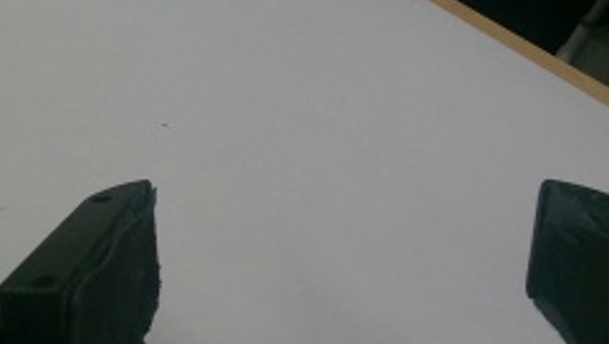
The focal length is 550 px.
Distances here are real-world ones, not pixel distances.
**Question:** How long would a straight line from pixel [216, 211] to pixel [408, 206] be? A rough figure will do.
**Answer:** about 8 centimetres

**Question:** How long would a straight line from pixel [400, 284] to pixel [69, 241] be? A rough figure will do.
**Answer:** about 15 centimetres

**Question:** How long would a straight line from pixel [193, 284] to pixel [342, 84] be? A rough figure will do.
**Answer:** about 16 centimetres

**Question:** Would you say pixel [400, 284] or pixel [69, 241] is farther from the camera?
**Answer:** pixel [400, 284]

**Question:** Is pixel [216, 211] nearer than 36 centimetres to the camera or not?
**Answer:** yep

